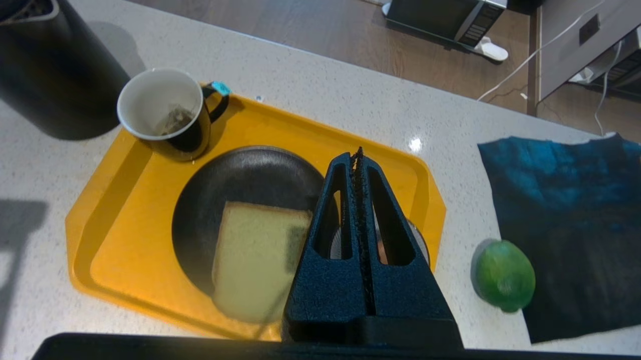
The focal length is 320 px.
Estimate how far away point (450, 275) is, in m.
0.394
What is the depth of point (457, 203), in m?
0.421
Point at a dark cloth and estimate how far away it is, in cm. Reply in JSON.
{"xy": [566, 186], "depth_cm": 44.1}
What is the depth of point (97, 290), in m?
0.355
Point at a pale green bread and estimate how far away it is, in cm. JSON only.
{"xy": [263, 230], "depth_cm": 35.3}
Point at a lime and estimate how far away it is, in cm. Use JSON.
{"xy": [504, 278], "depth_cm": 35.2}
